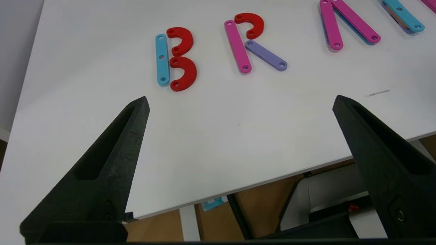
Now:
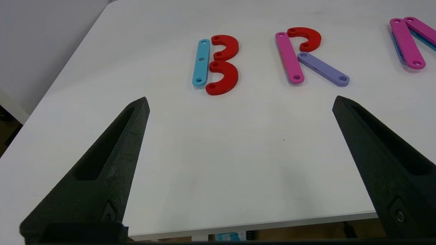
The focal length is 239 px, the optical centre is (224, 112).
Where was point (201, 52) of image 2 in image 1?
[159, 49]
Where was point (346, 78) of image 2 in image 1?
[285, 63]
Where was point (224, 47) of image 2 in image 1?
[180, 41]
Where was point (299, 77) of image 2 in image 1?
[248, 66]
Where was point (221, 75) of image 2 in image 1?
[182, 71]
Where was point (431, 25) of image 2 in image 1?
[351, 3]
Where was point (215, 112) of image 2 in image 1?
[182, 107]
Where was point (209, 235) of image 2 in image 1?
[195, 205]
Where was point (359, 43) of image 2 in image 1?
[295, 26]
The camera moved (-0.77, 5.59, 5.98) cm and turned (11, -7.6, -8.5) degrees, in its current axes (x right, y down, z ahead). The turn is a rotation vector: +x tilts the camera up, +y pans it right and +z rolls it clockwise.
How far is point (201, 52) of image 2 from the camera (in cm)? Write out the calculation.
In image 1: (159, 49)
Lens distortion: small
Without the rotation = (159, 49) rotated by (-11, 7.6, 8.5) degrees = (200, 91)
Disparity in y = 91 - 52 = 39 px
Pixels from centre = 91 - 112 = -21 px
Depth = (focal length * move down - pixels from centre * move ahead) / disparity = (239 * 5.59 - (-21) * 5.98) / 39 = (1336.01 - (-125.58)) / 39 = 1461.59 / 39 = 37.5 cm
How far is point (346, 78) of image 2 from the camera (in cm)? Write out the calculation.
In image 1: (285, 63)
Lens distortion: small
Without the rotation = (285, 63) rotated by (-11, 7.6, 8.5) degrees = (322, 120)
Disparity in y = 120 - 78 = 42 px
Pixels from centre = 120 - 112 = 8 px
Depth = (focal length * move down - pixels from centre * move ahead) / disparity = (239 * 5.59 - 8 * 5.98) / 42 = (1336.01 - 47.84) / 42 = 1288.17 / 42 = 30.7 cm
